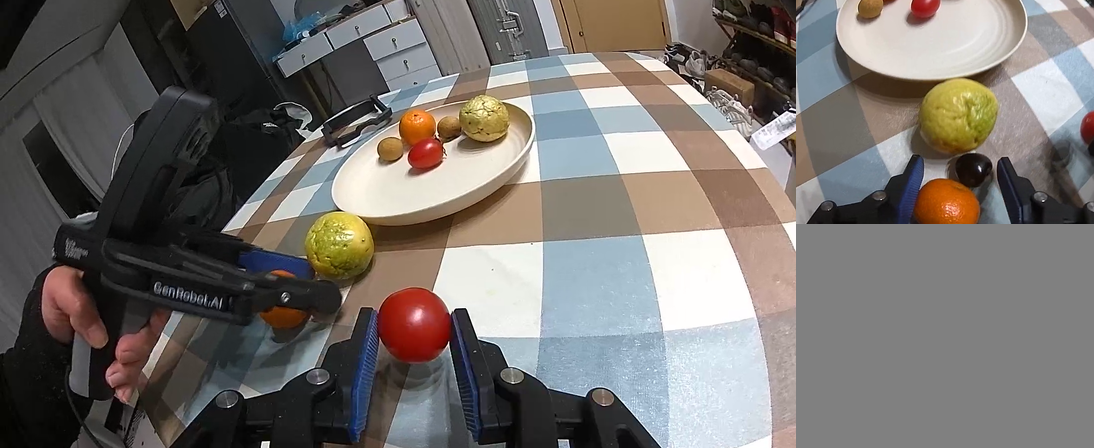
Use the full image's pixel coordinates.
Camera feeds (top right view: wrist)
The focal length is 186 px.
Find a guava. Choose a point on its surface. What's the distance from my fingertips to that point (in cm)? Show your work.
Where the fingertips would meet: at (959, 161), depth ≈ 13.1 cm
Guava: at (958, 115), depth ≈ 11.9 cm
Forward = object depth − fingertip depth = 11.9 − 13.1 = -1.2 cm
Right of the fingertips ≈ -0.1 cm
Down from the fingertips ≈ -3.4 cm
Total distance = √(forward² + right² + down²) = √((-1.2)² + (-0.1)² + (-3.4)²) = 3.6 cm
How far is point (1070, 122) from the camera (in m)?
0.189
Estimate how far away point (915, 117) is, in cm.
16.9
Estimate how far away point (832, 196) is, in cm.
13.2
